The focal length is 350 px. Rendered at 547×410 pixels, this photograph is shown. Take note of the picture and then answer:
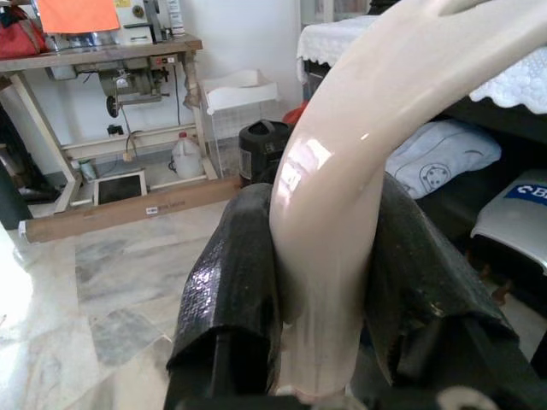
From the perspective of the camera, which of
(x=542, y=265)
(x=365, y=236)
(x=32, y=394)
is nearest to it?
(x=365, y=236)

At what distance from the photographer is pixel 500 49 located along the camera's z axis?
72 millimetres

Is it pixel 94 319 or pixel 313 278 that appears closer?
pixel 313 278

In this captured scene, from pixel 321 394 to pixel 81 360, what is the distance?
113.1 centimetres

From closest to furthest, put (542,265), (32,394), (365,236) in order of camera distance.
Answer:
(365,236)
(542,265)
(32,394)

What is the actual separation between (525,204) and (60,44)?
5.599 ft

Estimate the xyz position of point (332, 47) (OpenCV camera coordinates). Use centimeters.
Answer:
(19.3, -49.7, 111.3)

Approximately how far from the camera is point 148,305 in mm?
1141

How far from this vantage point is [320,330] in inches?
3.06

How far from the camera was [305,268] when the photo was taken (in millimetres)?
66

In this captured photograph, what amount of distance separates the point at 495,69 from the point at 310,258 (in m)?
0.058

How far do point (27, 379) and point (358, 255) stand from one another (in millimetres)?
1222

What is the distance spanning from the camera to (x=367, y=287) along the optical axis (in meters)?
0.072

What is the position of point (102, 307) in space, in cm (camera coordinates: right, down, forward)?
(-57.1, 35.4, 115.2)

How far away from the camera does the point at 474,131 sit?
80.3 centimetres

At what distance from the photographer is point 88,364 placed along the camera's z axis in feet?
3.199

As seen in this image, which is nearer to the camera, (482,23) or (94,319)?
(482,23)

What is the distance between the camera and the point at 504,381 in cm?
7.4

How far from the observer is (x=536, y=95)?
588 millimetres

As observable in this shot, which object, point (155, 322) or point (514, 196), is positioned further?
point (155, 322)

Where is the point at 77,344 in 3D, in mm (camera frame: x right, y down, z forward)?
(-586, 430, 1033)

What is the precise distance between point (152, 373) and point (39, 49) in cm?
130.3
